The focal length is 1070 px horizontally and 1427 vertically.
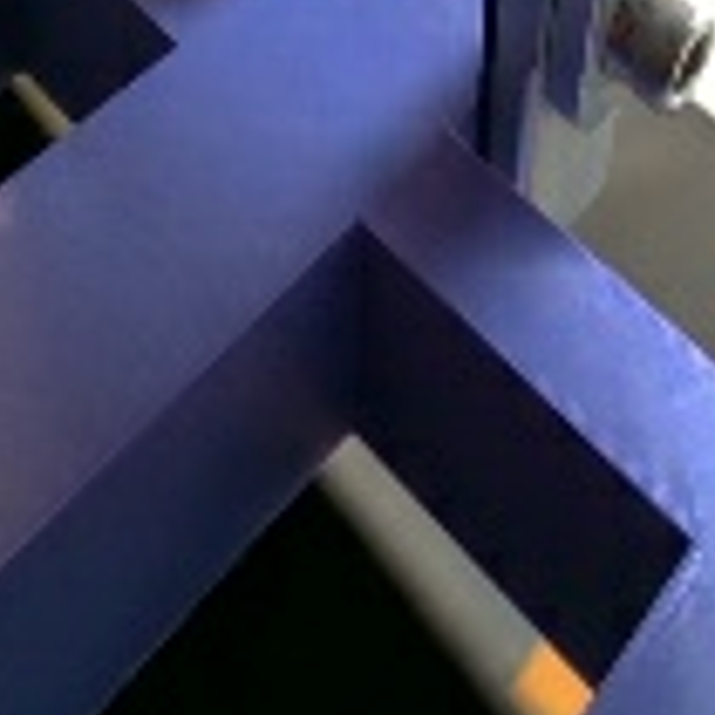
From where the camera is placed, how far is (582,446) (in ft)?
0.332

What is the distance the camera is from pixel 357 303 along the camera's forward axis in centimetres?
11.9

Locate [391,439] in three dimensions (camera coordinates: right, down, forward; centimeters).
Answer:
(0.4, 0.7, 12.7)

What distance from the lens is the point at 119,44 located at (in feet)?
0.453

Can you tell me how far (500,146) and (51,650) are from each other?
65 mm

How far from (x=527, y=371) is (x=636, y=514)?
0.048 feet

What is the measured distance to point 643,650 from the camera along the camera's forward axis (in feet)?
0.294

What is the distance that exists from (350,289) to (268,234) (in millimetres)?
11

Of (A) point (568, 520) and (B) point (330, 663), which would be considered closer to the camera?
(A) point (568, 520)

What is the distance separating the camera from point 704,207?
0.559 meters

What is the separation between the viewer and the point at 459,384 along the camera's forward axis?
11.2 cm

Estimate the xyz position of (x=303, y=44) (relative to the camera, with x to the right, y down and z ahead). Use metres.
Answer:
(-0.006, -0.028, 0.126)

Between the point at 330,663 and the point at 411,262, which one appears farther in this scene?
the point at 330,663

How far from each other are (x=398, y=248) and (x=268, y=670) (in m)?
0.054

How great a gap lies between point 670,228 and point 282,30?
0.471m

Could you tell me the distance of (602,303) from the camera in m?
0.108

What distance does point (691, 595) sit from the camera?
9.2 centimetres

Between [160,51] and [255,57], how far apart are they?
1.4 cm

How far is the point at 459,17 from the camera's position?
0.423ft

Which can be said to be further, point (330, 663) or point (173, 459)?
point (330, 663)

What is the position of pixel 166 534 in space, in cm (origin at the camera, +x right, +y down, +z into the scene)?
(-1.9, 1.3, 10.9)
